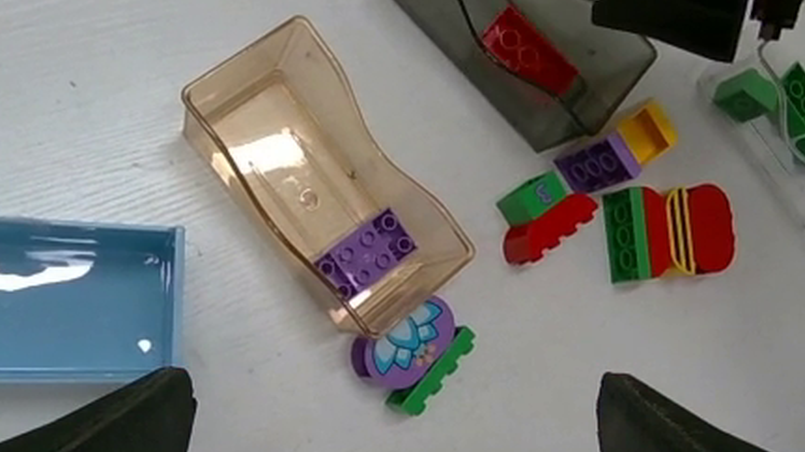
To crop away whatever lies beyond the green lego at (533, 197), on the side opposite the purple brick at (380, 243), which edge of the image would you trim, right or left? Right
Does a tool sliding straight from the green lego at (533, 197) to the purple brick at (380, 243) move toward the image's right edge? No
